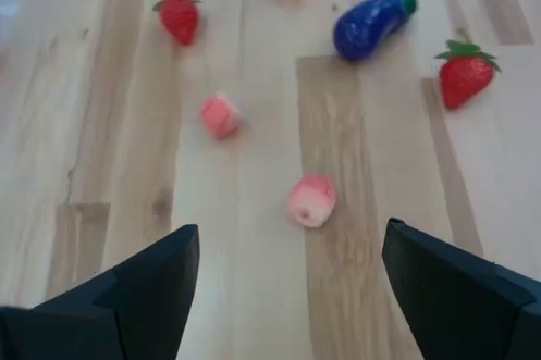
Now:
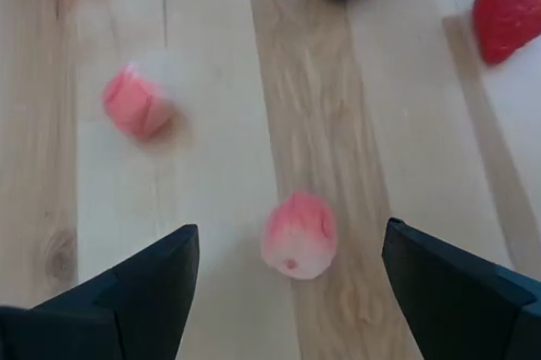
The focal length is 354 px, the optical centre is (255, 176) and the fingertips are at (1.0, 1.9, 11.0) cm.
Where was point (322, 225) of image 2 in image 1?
[326, 191]
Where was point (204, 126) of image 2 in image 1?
[258, 133]
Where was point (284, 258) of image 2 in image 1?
[300, 211]
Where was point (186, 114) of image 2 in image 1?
[248, 125]
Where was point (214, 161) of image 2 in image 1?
[264, 154]
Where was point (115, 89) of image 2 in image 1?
[208, 106]
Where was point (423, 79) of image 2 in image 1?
[404, 117]
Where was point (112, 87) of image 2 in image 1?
[206, 104]
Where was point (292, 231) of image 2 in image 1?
[307, 192]
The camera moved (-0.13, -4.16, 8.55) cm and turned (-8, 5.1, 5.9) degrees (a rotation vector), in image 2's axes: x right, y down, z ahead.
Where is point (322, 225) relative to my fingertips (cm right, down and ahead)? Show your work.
Same point in image 1: (326, 191)
Lens distortion: small
Corrected for the turn = (326, 191) rotated by (8, -5.1, -5.9) degrees = (293, 136)
Shift in y = 136 − 225 = -89 px
Pixels from centre = 136 − 176 = -40 px
Depth = (focal length × move down − pixels from centre × move ahead) / shift = (354 × (-4.16) − (-40) × 8.55) / (-89) = (-1472.64 − (-342)) / (-89) = -1130.64 / (-89) = 12.7 cm
Right of the camera = (x − centre x) × depth / focal length = (322 − 255) × 12.7 / 354 = 2.4 cm
Down from the camera = (y − centre y) × depth / focal length = (225 − 176) × 12.7 / 354 = 1.8 cm
From the fingertips = (right, down, depth) − fingertips = (2.4, 1.8, 12.7) − (1.0, 1.9, 11.0) = (1.4, -0.1, 1.7) cm
Between the fingers? no
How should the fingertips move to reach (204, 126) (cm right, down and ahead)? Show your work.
Same point in image 1: (258, 133)
Lens distortion: small
Corrected for the turn = (258, 133) rotated by (8, -5.1, -5.9) degrees = (219, 83)
Shift in y = 83 − 126 = -43 px
Pixels from centre = 83 − 176 = -93 px
Depth = (focal length × move down − pixels from centre × move ahead) / shift = (354 × (-4.16) − (-93) × 8.55) / (-43) = (-1472.64 − (-795.15)) / (-43) = -677.49 / (-43) = 15.8 cm
Right of the camera = (x − centre x) × depth / focal length = (204 − 255) × 15.8 / 354 = -2.3 cm
Down from the camera = (y − centre y) × depth / focal length = (126 − 176) × 15.8 / 354 = -2.2 cm
From the fingertips = (right, down, depth) − fingertips = (-2.3, -2.2, 15.8) − (1.0, 1.9, 11.0) = (-3.3, -4.1, 4.8) cm
Between the fingers? no
